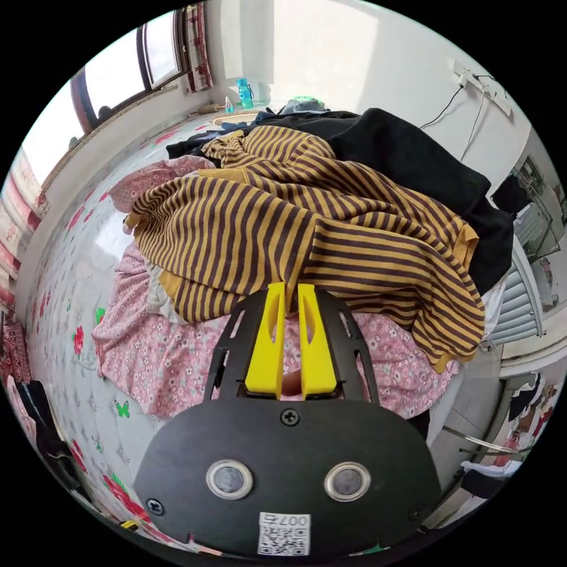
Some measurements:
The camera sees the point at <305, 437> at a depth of 1.5 in.
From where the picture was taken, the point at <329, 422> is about 1.6 in away.
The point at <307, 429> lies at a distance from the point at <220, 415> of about 1.1 in.
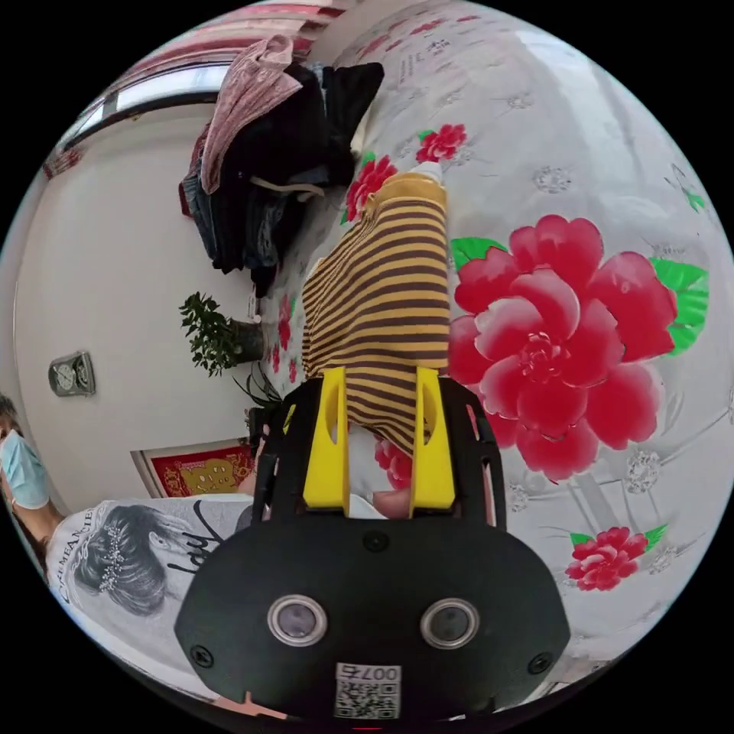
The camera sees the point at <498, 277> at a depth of 7.0 in.
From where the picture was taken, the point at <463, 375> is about 8.6 in away.
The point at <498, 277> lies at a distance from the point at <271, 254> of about 36.6 in.
